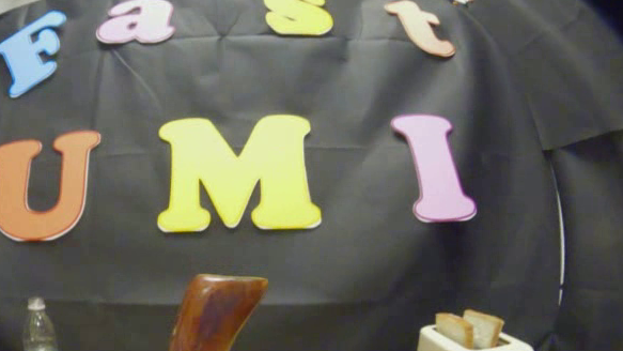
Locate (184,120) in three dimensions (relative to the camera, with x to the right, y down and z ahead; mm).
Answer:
(-285, -157, 763)

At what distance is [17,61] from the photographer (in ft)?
2.145

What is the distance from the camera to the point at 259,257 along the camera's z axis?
669mm

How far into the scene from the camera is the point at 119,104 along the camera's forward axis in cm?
73.5

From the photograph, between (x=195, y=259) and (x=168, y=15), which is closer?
(x=195, y=259)

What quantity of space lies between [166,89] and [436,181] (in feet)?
2.253

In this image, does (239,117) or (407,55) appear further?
(407,55)

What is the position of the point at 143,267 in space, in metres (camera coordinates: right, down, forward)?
(-0.344, 0.210, 0.617)

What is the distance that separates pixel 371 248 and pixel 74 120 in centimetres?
76.4

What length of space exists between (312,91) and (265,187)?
319mm

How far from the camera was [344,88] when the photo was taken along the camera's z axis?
34.15 inches

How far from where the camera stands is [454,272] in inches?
28.76

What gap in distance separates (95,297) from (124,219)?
0.208 metres

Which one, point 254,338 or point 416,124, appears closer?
point 254,338

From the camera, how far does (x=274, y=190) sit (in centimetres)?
73.2

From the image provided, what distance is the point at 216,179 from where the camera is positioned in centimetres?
72.2

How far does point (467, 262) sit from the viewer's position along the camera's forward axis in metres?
0.745
